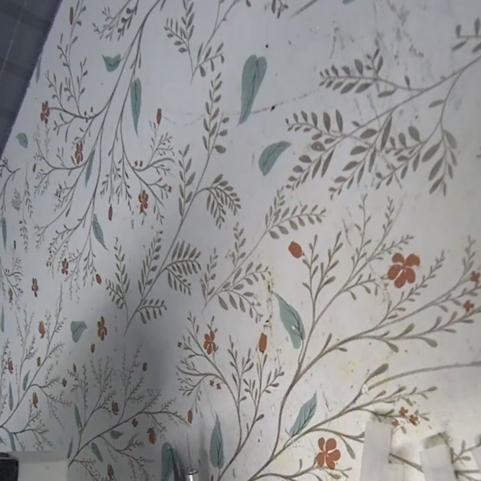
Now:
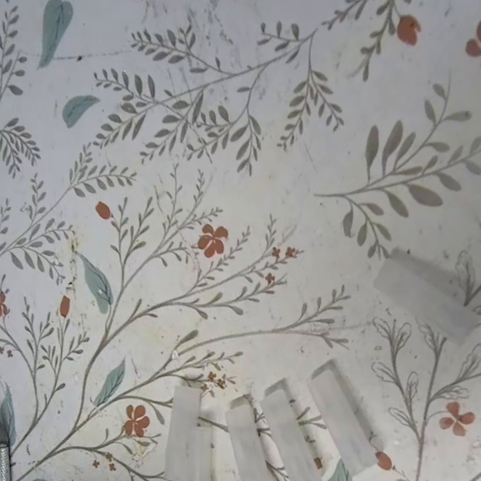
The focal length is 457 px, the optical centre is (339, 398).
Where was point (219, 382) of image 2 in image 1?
[411, 418]
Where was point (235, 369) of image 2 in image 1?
[429, 405]
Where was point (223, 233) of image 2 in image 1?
[414, 261]
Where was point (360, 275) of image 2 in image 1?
out of view
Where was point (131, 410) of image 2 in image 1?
[323, 443]
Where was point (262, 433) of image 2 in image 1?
[460, 475]
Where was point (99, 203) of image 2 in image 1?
[291, 243]
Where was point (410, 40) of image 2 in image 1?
out of view
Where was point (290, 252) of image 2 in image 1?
out of view
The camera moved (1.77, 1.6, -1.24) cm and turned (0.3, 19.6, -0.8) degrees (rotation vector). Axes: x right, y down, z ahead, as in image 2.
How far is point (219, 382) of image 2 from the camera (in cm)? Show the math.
In image 1: (411, 418)
Lens distortion: small
Corrected for the turn = (411, 418) rotated by (-0.3, -19.6, 0.8) degrees = (253, 420)
Shift in y = 420 − 382 = 38 px
Pixels from centre = 420 − 398 = 22 px
Depth = (focal length × move down − pixels from centre × move ahead) ÷ shift = (457 × 1.6 − 22 × (-1.24)) ÷ 38 = (731.2 − (-27.28)) ÷ 38 = 758.48 ÷ 38 = 20.0 cm
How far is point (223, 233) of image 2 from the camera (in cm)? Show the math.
In image 1: (414, 261)
Lens distortion: small, but non-square pixels can throw off triangulation
Depth ≈ 20.1 cm
